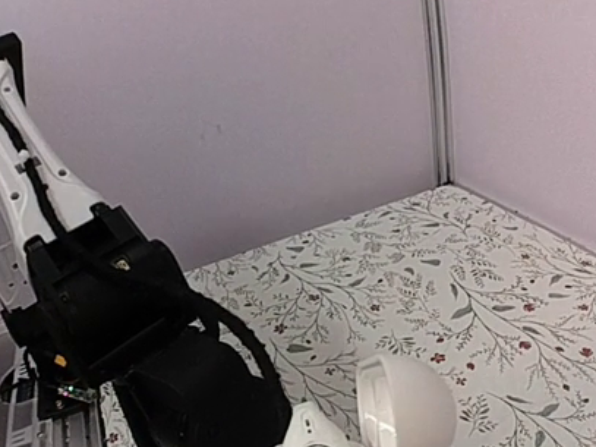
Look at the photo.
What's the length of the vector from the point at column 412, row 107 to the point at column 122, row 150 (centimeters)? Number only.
55.0
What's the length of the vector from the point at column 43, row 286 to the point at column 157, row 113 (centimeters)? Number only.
57.9
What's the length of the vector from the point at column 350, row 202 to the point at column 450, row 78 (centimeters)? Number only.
31.4
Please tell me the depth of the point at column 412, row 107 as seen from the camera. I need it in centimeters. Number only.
95.2
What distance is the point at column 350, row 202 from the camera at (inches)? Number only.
38.2
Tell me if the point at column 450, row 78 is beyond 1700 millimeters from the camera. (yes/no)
no
